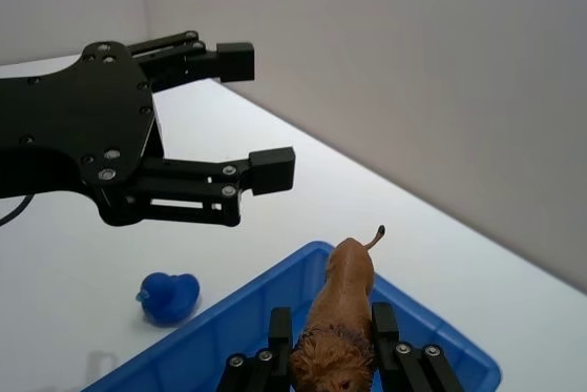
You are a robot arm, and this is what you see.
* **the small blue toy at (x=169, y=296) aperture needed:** 5.1 cm
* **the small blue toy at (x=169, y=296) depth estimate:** 35.2 cm
